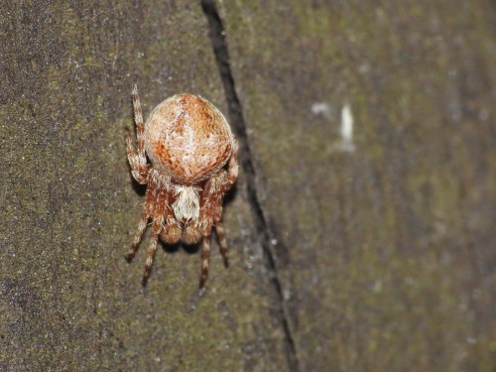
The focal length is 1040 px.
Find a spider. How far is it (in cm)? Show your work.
Pixel: (182, 175)
Edges: (182, 95), (199, 286)
Apparent size = sqrt((199 - 182)^2 + (286 - 95)^2) = 192 px
Real size: about 1.4 cm
Distance = focal length * real size / apparent size = 1040 * 1.4 / 192 = 7.6 cm
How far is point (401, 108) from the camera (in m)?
0.09
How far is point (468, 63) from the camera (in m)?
0.09
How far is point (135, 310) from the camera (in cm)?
6.9
